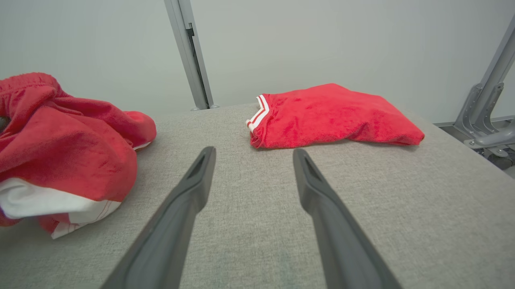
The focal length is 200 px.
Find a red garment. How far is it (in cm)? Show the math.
Pixel: (324, 113)
Endpoints: (252, 117), (401, 113)
Apparent size = √((401 − 252)² + (117 − 113)²) = 149 px
Actual size ≈ 20.4 cm
Depth = focal length × actual size / apparent size = 200 × 20.4 / 149 = 27.4 cm
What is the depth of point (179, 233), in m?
0.06
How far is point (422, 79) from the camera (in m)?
0.68
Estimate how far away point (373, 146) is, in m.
0.25
